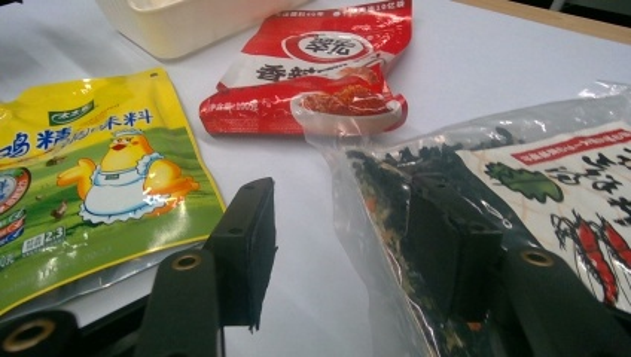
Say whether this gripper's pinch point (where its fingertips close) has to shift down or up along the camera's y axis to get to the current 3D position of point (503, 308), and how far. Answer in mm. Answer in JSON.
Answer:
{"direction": "down", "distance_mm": 20}

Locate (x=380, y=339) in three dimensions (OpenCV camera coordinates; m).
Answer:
(0.029, 0.072, 0.144)

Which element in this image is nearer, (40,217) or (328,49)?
(40,217)

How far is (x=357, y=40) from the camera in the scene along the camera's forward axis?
0.321 m

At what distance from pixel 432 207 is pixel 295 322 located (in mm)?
98

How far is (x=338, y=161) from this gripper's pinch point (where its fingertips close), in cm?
10.3

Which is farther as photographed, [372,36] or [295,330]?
[372,36]

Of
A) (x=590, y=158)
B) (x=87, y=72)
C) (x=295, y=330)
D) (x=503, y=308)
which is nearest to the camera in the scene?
(x=503, y=308)

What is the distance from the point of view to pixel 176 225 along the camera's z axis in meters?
0.170

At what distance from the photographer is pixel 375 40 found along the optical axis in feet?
1.034

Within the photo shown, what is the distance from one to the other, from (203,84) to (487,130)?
22.6cm

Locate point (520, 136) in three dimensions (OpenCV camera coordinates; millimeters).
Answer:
(124, -25, 194)

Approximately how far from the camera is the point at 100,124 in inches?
8.67

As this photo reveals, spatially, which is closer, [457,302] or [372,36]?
[457,302]

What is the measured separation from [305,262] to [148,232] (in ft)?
0.269

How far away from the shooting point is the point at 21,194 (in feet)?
0.578

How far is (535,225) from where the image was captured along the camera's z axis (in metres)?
0.140

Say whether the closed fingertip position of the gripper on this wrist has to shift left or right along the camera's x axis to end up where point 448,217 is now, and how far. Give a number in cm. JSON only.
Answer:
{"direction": "right", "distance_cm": 2.3}

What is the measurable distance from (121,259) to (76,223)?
3.3 cm

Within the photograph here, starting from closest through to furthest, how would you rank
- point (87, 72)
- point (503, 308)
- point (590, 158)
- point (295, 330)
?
1. point (503, 308)
2. point (295, 330)
3. point (590, 158)
4. point (87, 72)

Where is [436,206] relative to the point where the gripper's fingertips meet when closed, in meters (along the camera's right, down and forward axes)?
(0.022, 0.000, -0.031)

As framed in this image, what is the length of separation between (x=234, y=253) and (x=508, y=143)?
0.593 ft

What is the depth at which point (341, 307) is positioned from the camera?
15.4cm

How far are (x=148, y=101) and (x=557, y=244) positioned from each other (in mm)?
266

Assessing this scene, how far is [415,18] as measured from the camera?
35.0 cm

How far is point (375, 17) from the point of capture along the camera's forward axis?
1.121ft

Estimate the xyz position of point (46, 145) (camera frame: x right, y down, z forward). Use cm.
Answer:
(-18.4, -2.3, 22.0)
